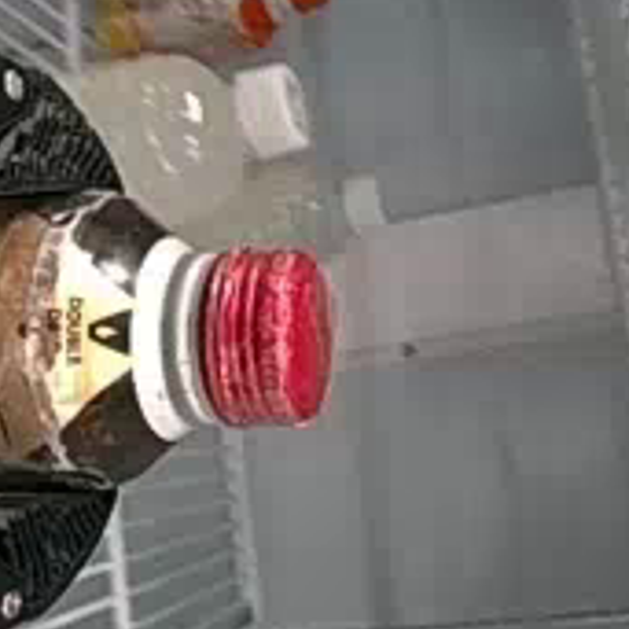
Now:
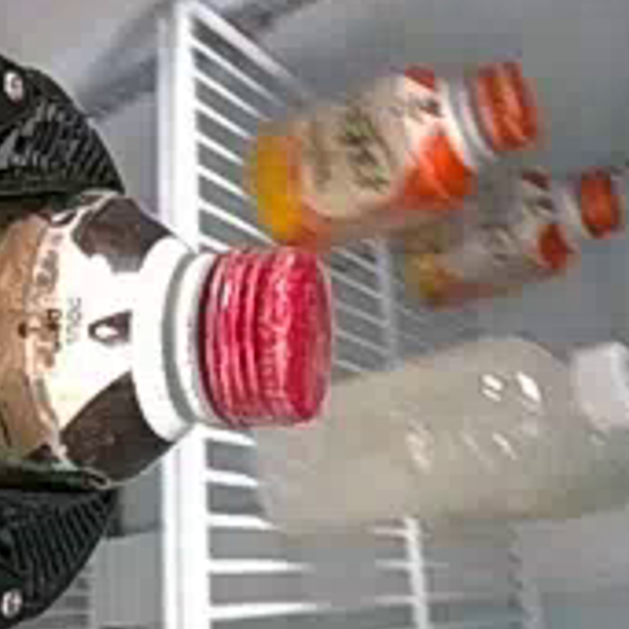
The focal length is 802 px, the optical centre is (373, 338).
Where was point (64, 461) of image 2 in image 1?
on the gripper
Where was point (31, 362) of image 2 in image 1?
moved
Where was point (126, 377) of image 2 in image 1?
moved
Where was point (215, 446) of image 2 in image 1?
out of view
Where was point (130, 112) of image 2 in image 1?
out of view
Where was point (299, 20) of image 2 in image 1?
out of view
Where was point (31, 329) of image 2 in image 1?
moved
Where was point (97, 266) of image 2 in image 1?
moved
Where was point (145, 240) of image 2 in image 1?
on the gripper
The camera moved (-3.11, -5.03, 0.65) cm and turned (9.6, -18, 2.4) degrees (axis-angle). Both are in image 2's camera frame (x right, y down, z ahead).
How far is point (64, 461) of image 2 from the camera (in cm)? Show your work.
Same point in image 1: it moves with the camera, so can't triangulate
Depth ~ 15.1 cm
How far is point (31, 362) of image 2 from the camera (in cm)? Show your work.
Same point in image 1: it moved, so can't triangulate
Depth ~ 14.5 cm
